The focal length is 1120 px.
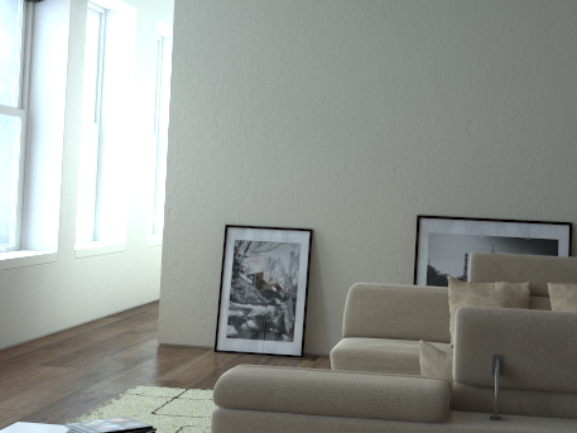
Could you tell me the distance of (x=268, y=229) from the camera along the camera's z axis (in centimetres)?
885

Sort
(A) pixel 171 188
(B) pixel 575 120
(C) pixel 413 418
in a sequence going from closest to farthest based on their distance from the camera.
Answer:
(C) pixel 413 418
(B) pixel 575 120
(A) pixel 171 188

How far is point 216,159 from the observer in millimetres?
8931

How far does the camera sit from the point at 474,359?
12.1 feet

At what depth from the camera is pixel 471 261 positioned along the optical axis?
281 inches

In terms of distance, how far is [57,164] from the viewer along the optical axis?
9.46 meters

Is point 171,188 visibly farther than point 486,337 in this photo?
Yes

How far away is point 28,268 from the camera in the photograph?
889 centimetres

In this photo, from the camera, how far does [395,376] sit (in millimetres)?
3757

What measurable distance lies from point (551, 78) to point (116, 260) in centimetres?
469

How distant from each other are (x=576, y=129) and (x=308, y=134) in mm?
2071

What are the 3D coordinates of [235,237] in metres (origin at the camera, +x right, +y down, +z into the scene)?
(-0.42, 0.17, 8.89)

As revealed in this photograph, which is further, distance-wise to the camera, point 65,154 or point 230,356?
point 65,154

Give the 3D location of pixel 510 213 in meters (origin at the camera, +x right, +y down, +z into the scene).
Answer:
(1.71, -0.02, 8.54)

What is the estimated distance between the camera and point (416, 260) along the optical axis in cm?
859

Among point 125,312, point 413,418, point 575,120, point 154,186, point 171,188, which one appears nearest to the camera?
point 413,418

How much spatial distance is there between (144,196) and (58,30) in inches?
107

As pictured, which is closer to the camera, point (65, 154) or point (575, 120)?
point (575, 120)

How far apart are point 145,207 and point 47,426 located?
6.75m

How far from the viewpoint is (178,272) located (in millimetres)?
9002

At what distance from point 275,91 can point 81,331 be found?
106 inches

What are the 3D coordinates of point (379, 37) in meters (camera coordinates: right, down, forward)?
(0.71, -1.40, 8.69)

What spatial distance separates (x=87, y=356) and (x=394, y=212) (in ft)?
8.36
